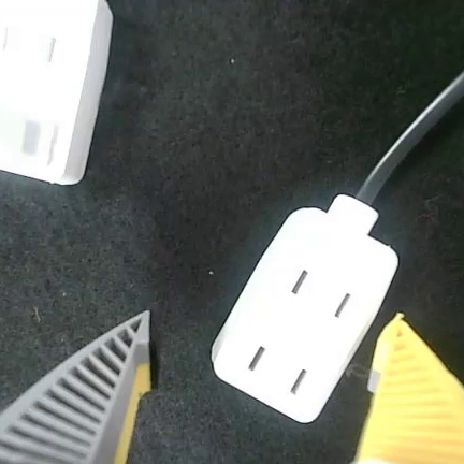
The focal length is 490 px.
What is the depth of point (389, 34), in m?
0.133
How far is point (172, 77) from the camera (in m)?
0.138
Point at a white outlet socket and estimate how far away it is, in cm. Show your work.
Pixel: (304, 317)
Endpoints: (255, 397), (365, 205)
Size in the image = √((365 − 255)² + (397 − 205)²) = 221 px
Real size ≈ 5.5 cm
Distance = focal length × real size / size in the image = 490 × 5.5 / 221 = 12.2 cm
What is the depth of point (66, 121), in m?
0.122
